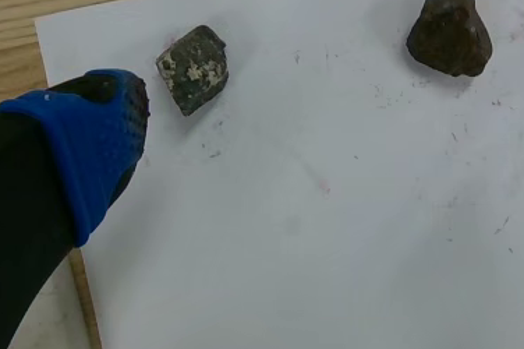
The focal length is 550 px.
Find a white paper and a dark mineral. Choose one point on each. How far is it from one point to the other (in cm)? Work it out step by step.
White paper: at (372, 238), depth ≈ 18.1 cm
Dark mineral: at (450, 42), depth ≈ 16.6 cm
Gap in the image plane ≈ 6.7 cm
Depth gap = 18.1 - 16.6 = 1.5 cm
Straight-line distance = √(gap in the image plane² + depth gap²) = √(6.7² + 1.5²) = 6.9 cm
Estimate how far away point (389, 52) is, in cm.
18.2
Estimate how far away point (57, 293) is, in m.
0.172
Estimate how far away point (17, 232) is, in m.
0.077
